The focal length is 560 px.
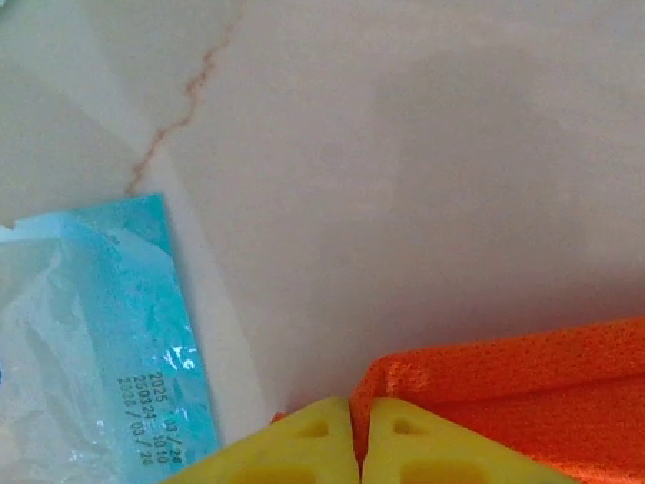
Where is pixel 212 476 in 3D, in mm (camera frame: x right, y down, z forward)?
(-13, 28, 69)

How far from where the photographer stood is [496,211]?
9.9cm

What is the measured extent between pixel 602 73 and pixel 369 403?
0.07 metres

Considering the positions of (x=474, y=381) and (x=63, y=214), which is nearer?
(x=474, y=381)

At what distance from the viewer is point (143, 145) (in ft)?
0.36

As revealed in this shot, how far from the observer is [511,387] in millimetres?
92

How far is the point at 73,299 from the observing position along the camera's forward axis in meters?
0.12

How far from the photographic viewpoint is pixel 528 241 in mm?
99

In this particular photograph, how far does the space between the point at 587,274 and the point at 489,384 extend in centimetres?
2.7

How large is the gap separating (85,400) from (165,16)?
79mm

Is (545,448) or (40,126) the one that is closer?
(545,448)

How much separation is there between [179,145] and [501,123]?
0.06 meters

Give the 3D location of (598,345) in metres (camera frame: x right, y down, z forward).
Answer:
(0.044, 0.017, 0.088)

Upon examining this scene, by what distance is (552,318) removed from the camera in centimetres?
10.2

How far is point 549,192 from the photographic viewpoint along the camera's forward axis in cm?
9.7

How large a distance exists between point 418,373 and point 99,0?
0.09m

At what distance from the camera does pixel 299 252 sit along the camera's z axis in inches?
4.29

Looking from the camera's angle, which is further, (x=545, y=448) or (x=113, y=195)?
(x=113, y=195)

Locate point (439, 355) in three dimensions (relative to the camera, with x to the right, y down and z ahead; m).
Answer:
(0.020, 0.019, 0.093)

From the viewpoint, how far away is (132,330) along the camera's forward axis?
4.62 inches

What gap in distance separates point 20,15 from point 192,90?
1.48 inches
